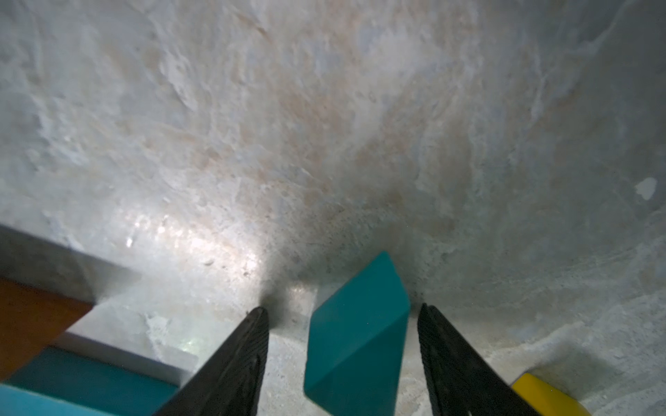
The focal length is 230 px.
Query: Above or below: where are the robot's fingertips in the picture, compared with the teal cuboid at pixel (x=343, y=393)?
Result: above
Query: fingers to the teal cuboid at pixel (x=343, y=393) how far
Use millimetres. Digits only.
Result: 20
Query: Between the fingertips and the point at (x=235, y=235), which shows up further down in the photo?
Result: the fingertips
